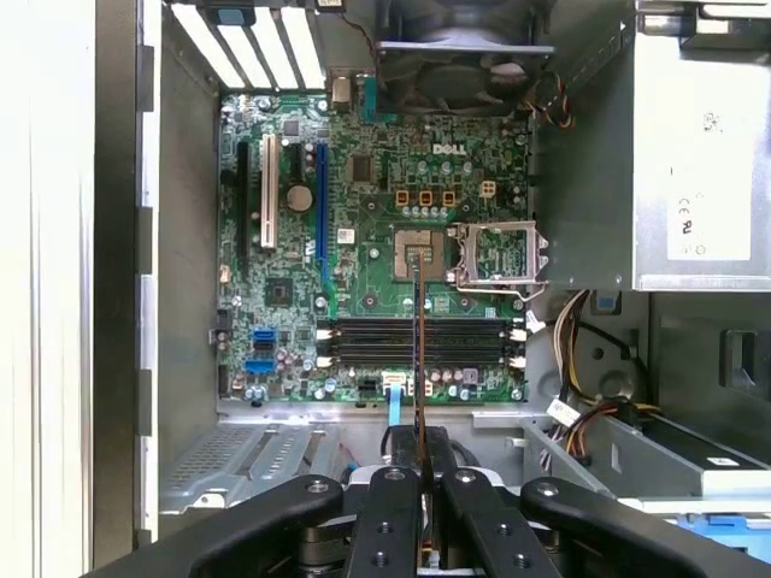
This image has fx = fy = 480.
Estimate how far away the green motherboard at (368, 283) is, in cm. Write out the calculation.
True span: about 22.9 cm
Edges: (368, 399), (370, 102)
Span in pixels = sqrt((370 - 368)^2 + (399 - 102)^2) = 297 px
Depth = focal length * true span / span in pixels = 480 * 22.9 / 297 = 37.0 cm
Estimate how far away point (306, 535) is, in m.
0.100
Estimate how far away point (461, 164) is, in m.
0.378
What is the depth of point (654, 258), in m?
0.239
